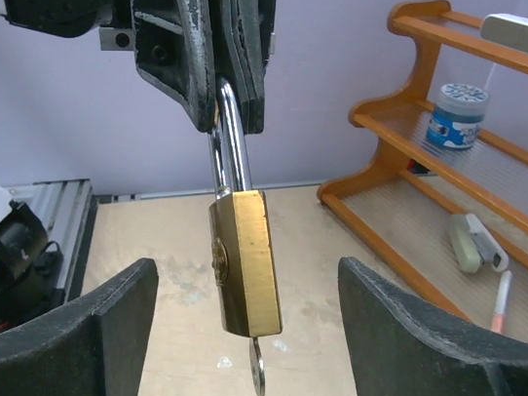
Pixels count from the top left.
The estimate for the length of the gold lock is 3.7 cm.
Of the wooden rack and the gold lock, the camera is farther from the wooden rack.
